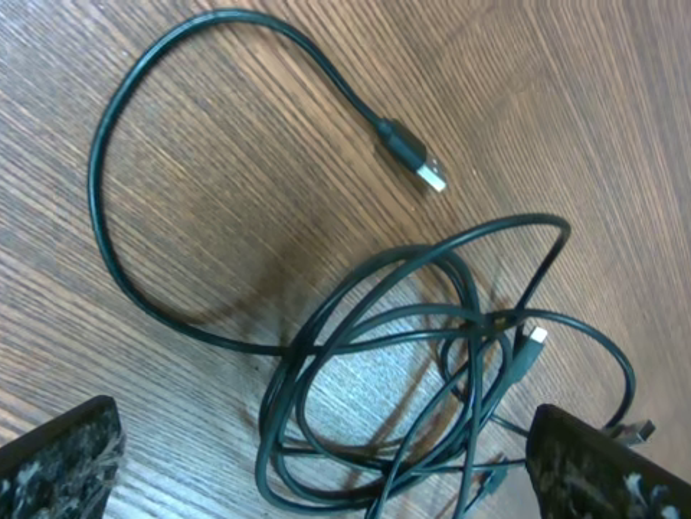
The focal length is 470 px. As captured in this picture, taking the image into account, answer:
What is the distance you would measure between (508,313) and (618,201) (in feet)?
0.299

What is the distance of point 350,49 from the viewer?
0.154 m

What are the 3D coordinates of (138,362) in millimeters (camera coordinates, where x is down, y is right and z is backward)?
(34, -69, -153)

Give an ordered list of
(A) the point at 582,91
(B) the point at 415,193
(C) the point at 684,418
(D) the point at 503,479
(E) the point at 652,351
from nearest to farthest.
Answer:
(B) the point at 415,193, (A) the point at 582,91, (D) the point at 503,479, (E) the point at 652,351, (C) the point at 684,418

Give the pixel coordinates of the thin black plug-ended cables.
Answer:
(416, 361)

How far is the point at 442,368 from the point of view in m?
0.226

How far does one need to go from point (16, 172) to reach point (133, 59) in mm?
43

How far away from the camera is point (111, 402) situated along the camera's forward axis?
9.0 centimetres

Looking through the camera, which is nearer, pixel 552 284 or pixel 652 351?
pixel 552 284

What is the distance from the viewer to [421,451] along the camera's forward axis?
240 millimetres

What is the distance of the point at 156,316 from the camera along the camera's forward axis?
150mm

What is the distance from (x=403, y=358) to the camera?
0.212m

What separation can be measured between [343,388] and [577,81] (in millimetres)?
171

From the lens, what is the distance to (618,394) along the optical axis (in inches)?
12.81

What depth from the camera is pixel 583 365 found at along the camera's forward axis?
0.951 ft

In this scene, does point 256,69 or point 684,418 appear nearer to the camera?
point 256,69

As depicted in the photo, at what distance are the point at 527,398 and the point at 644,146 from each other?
0.495 feet

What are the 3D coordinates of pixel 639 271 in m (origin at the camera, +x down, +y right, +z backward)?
(0.007, 0.179, -0.287)
